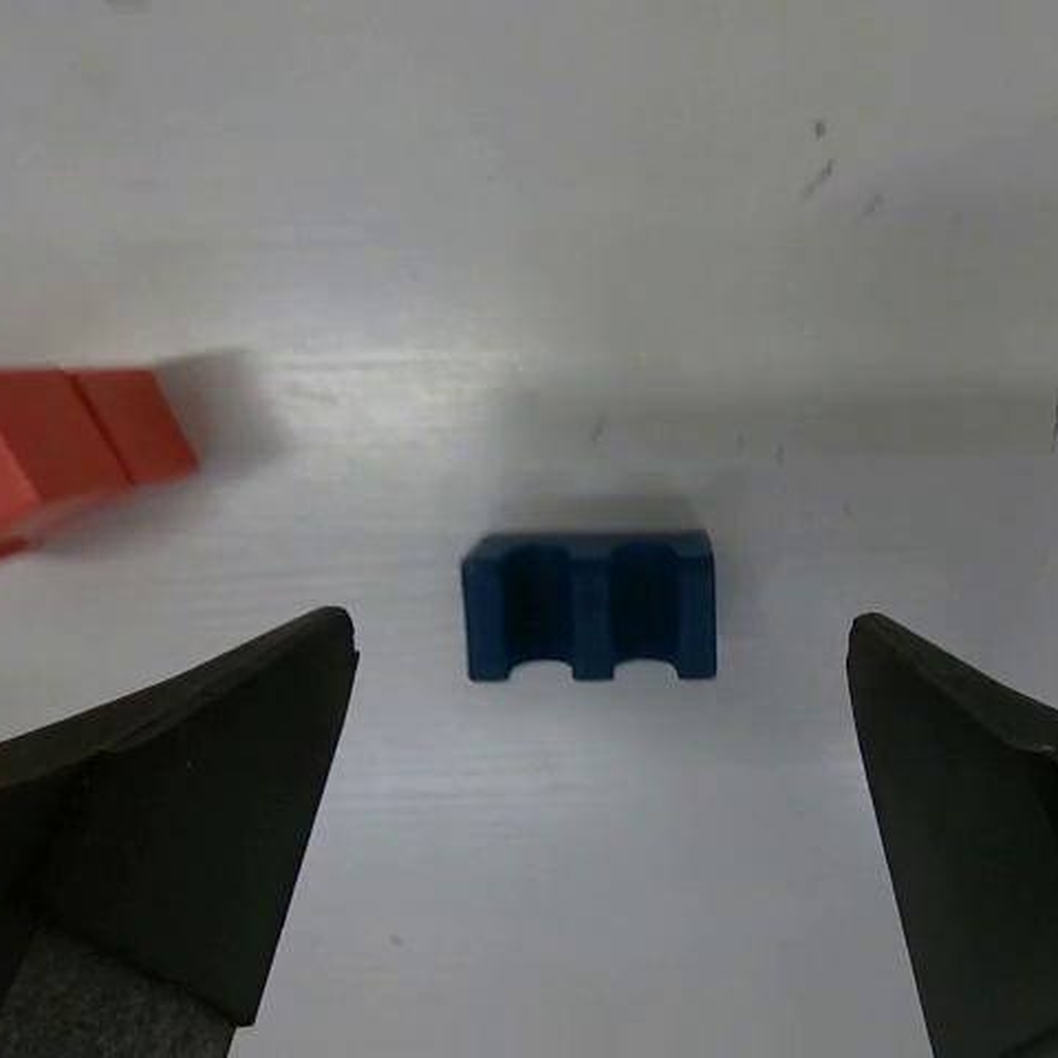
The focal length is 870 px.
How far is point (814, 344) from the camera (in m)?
0.216
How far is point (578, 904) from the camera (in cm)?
24.8
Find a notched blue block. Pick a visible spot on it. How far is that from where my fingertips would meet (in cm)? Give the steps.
Where the fingertips would meet: at (596, 633), depth ≈ 14.9 cm
Notched blue block: at (589, 600), depth ≈ 20.2 cm
Ahead = object depth - fingertip depth = 20.2 - 14.9 = 5.3 cm
Right of the fingertips ≈ -0.4 cm
Down from the fingertips ≈ -0.1 cm
Straight-line distance = √(ahead² + right² + down²) = √(5.3² + (-0.4)² + (-0.1)²) = 5.3 cm
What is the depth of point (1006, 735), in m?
0.090
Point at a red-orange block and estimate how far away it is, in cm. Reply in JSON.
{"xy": [9, 457], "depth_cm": 16.4}
